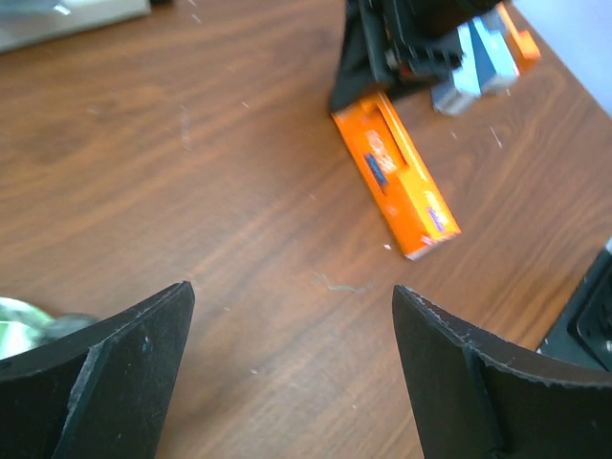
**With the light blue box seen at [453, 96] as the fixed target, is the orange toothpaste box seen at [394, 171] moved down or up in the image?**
up

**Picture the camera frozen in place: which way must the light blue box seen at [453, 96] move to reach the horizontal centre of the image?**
left

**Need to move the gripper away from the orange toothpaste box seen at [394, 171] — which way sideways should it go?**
left

